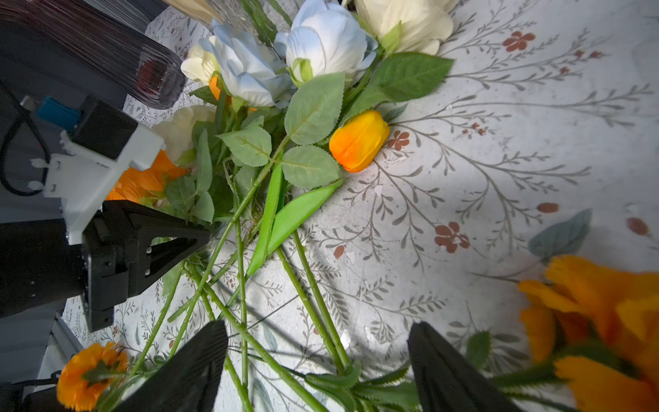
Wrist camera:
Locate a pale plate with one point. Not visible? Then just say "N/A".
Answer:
N/A
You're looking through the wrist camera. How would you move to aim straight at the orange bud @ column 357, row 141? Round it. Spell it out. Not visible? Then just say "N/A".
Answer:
right by three centimetres / up by five centimetres
